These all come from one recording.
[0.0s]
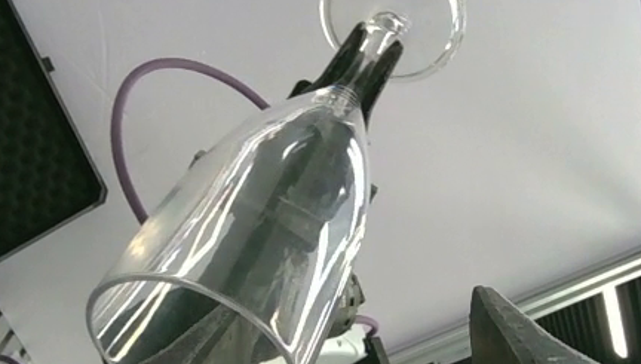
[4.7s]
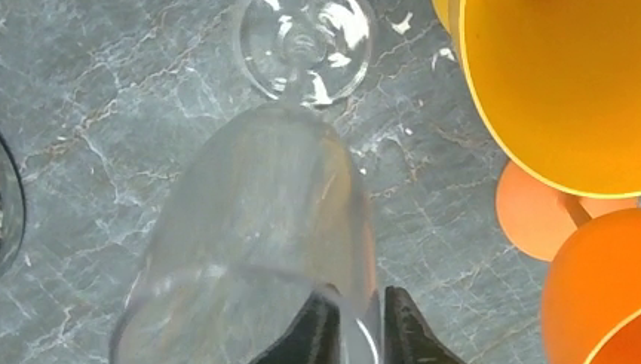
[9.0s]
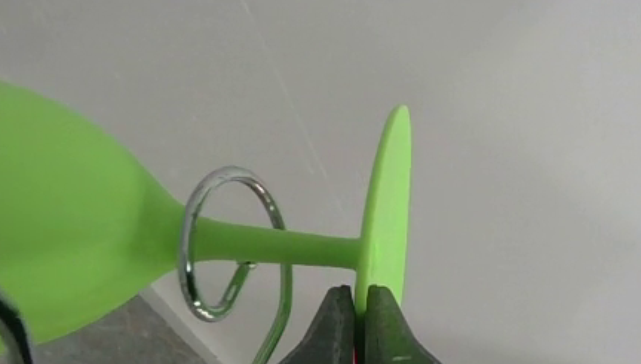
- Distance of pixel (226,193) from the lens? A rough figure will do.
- about 59 centimetres
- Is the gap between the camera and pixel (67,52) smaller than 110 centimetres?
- yep
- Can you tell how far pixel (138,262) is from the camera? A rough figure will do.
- about 16 centimetres
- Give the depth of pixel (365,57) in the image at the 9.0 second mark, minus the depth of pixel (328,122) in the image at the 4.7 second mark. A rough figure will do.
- 14 centimetres
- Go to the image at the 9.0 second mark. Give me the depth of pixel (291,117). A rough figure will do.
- about 52 centimetres
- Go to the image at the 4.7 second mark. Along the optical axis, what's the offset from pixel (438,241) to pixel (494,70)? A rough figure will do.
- about -16 centimetres
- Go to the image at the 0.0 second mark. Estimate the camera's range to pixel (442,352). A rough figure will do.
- about 92 centimetres
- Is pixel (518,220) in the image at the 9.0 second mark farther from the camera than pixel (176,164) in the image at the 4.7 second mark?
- yep
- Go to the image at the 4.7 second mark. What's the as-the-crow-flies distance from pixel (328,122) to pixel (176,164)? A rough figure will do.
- about 8 centimetres
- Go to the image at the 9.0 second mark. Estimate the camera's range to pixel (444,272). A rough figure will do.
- about 65 centimetres
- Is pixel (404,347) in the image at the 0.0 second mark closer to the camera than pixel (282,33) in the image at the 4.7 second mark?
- nope
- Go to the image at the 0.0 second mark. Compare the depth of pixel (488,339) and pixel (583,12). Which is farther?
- pixel (583,12)
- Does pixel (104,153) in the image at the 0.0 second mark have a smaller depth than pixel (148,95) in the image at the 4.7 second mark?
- nope
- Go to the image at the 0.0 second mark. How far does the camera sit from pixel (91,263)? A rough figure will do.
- about 83 centimetres
